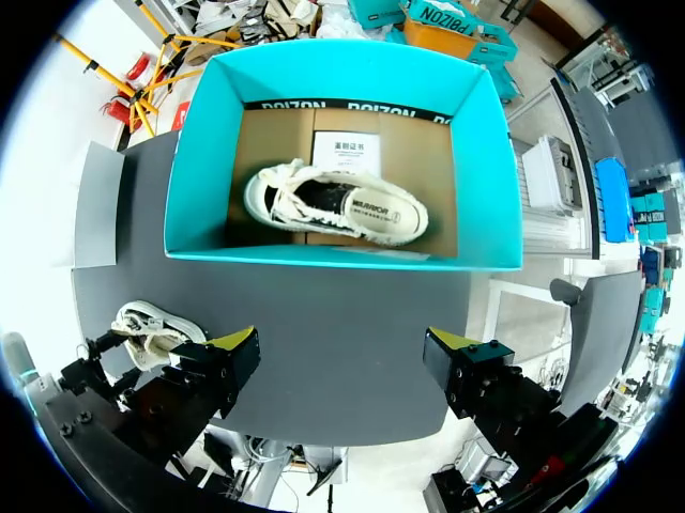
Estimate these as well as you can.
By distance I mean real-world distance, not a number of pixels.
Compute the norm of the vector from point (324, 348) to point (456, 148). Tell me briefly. approx 413mm
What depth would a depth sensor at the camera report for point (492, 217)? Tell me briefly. It's 250mm away.
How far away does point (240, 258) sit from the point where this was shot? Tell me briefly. 191mm or so.
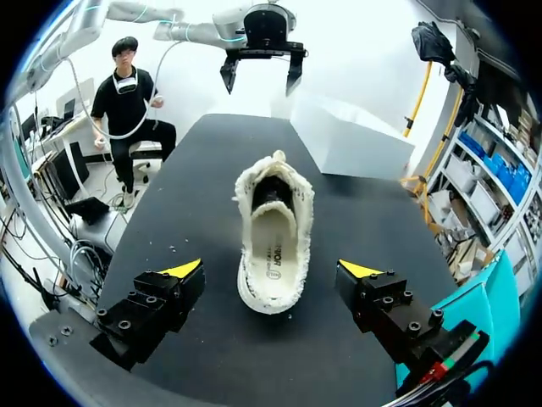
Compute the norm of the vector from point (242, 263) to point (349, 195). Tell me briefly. approx 285mm
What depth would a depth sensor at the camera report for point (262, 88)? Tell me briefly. It's 1268mm away.
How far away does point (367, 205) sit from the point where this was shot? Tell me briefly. 358mm or so.
